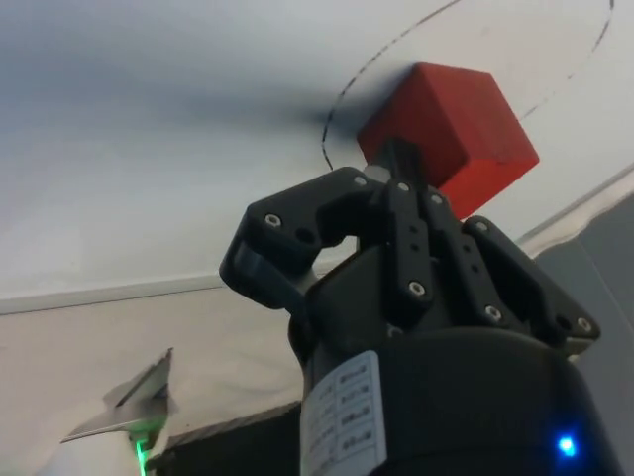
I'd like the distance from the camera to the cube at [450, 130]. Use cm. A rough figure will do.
23
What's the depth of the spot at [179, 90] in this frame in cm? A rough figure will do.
23
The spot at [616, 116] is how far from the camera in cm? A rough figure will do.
39
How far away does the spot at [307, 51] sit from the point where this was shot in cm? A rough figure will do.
24
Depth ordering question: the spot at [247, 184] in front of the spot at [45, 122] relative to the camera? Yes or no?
no
